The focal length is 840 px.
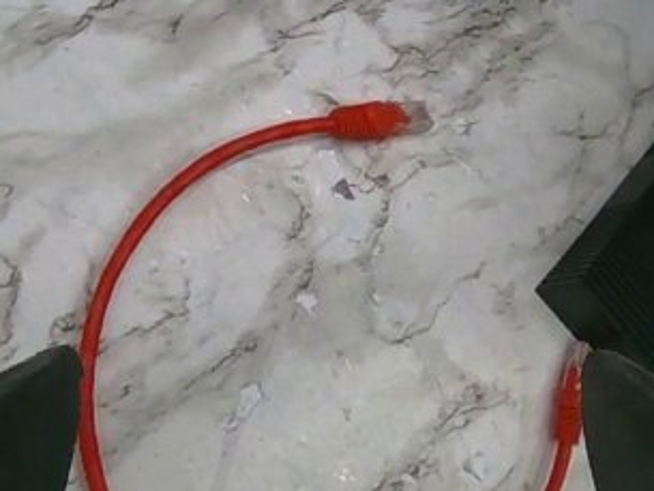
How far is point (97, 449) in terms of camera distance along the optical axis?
0.888ft

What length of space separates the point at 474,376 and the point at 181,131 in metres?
0.147

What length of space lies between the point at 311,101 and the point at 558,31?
0.130 m

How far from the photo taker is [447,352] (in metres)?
0.330

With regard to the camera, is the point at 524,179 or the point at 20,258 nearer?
the point at 20,258

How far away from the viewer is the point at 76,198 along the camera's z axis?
11.20 inches

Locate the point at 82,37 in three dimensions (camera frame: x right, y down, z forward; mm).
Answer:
(-84, -71, 294)

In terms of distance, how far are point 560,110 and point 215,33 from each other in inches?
6.20

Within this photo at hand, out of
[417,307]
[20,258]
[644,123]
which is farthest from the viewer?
[644,123]

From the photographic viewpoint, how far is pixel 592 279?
1.083 ft

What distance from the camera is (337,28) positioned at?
1.096 feet

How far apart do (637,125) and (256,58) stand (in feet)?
0.611

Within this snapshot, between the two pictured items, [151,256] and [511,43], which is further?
[511,43]

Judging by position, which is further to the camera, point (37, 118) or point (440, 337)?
point (440, 337)

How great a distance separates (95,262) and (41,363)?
151mm

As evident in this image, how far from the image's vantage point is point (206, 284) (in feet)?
0.975

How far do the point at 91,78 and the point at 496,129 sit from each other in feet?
0.543

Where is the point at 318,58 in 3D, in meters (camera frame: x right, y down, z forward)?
(-0.003, -0.072, 0.328)

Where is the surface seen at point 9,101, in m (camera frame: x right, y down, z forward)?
(-0.104, -0.047, 0.281)

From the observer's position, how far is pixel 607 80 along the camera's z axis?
38.6 centimetres

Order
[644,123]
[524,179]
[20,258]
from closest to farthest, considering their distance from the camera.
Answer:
[20,258], [524,179], [644,123]

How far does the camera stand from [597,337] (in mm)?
343

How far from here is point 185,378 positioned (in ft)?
0.948
